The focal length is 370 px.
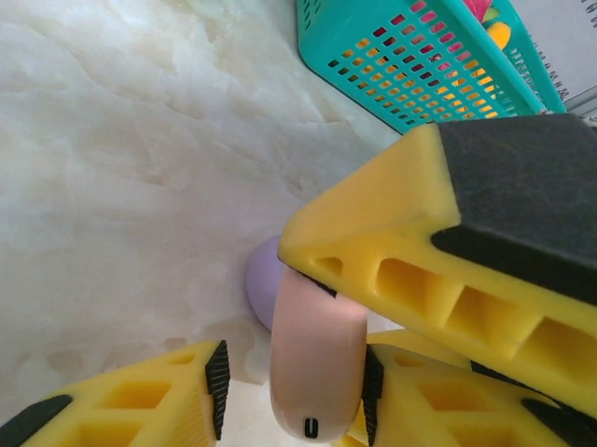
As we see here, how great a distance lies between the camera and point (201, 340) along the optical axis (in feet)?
0.47

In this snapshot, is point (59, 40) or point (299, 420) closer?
point (299, 420)

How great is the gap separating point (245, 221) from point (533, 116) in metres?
0.13

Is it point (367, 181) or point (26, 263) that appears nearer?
point (367, 181)

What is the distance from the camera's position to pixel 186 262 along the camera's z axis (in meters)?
0.15

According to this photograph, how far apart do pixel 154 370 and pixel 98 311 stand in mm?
61

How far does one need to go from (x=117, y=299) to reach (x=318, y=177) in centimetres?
14.3

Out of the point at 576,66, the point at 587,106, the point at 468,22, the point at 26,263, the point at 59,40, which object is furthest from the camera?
the point at 587,106

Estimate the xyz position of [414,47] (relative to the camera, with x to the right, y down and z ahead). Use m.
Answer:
(0.080, -0.118, 0.238)

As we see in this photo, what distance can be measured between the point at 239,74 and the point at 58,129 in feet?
0.38

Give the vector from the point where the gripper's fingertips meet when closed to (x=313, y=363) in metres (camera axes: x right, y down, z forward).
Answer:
(0.003, -0.007, -0.021)

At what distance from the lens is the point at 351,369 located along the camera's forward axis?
0.07 m

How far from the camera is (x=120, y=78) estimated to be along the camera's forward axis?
0.16 meters

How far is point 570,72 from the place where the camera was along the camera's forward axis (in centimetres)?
59.2

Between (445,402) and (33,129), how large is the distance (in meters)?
0.15

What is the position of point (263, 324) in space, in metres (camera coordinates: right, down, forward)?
(-0.013, 0.044, 0.165)

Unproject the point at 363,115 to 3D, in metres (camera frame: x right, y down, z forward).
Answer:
(0.060, -0.093, 0.308)

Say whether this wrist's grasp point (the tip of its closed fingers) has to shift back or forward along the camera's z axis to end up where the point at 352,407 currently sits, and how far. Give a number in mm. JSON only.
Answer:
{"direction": "back", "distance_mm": 19}

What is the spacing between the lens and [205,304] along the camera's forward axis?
0.495 ft

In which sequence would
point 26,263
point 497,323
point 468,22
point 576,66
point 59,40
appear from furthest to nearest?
point 576,66, point 468,22, point 59,40, point 26,263, point 497,323

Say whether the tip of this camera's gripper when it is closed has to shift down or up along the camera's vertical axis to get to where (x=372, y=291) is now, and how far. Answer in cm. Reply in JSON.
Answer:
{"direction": "up", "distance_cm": 2.3}

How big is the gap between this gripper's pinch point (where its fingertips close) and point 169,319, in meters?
0.07

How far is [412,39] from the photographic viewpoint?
236mm

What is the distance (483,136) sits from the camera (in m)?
0.07

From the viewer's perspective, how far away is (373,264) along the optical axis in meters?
0.06

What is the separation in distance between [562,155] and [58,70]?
0.563ft

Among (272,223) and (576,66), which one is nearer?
(272,223)
